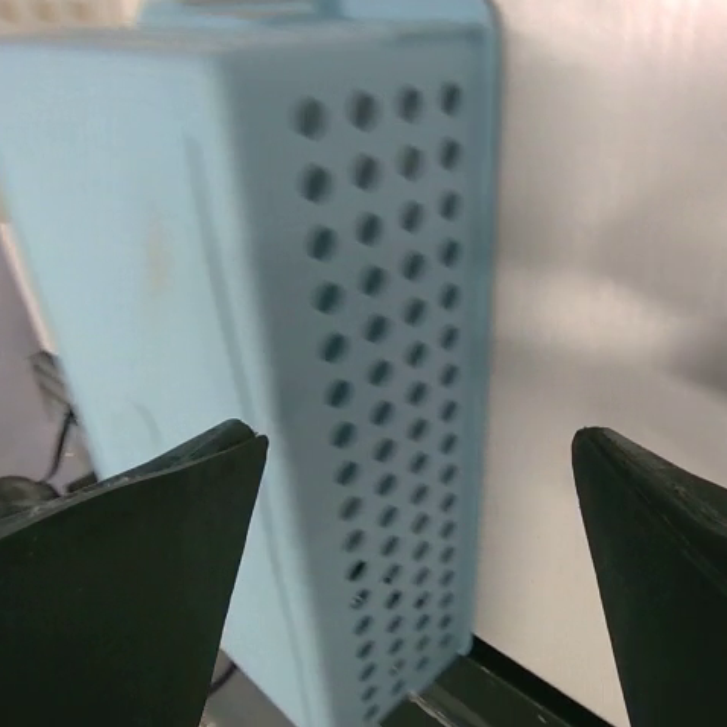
[request] Whether the basket at x=248, y=196 is to the gripper's right. Format: JSON
[reply] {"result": false}
[request] tcp to the basket at x=248, y=196 along the approach axis, how far
Give it in mm. Format: JSON
[reply] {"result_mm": 29}
